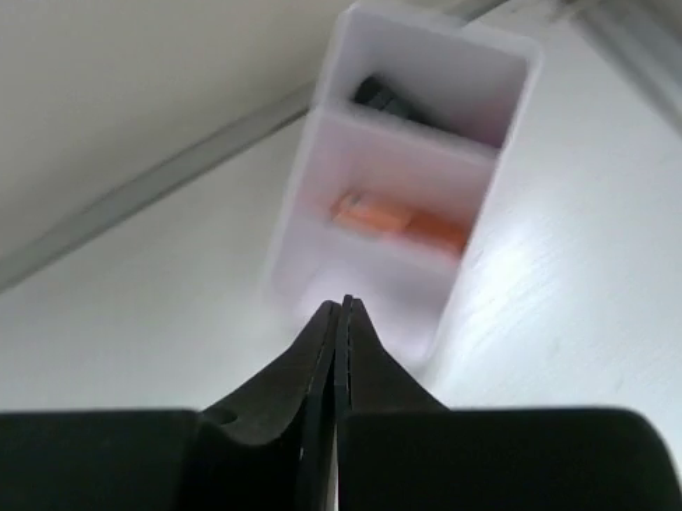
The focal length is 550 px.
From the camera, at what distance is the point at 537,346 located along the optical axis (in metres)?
0.34

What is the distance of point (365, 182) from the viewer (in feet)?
1.09

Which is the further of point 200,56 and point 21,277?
point 21,277

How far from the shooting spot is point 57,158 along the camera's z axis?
0.35 meters

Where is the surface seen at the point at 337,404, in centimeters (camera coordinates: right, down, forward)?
(0.0, 2.2, 8.1)

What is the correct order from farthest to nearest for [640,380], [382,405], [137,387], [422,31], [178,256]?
[178,256] → [137,387] → [640,380] → [422,31] → [382,405]

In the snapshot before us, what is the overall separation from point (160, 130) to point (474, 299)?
0.792ft

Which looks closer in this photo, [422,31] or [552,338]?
[422,31]

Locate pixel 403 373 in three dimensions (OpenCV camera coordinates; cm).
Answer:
(1.1, 2.0, 9.4)

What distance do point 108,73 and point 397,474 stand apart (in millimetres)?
338

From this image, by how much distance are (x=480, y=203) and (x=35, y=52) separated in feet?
0.80

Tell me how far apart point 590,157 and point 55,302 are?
0.38 meters

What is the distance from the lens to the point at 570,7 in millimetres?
425

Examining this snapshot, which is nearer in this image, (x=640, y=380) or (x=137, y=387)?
(x=640, y=380)

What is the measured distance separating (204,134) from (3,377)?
21.3cm

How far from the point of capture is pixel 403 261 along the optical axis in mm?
289

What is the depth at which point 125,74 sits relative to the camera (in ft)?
1.07

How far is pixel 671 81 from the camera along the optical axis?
39.6 cm

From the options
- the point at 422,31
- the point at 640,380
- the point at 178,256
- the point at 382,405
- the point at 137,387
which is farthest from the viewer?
the point at 178,256

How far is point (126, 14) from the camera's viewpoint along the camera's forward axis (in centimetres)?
29.2

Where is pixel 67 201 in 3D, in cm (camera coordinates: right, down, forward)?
(-19.2, -3.8, 39.4)

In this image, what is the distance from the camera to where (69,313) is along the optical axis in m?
0.38

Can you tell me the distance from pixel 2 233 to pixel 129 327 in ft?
0.37
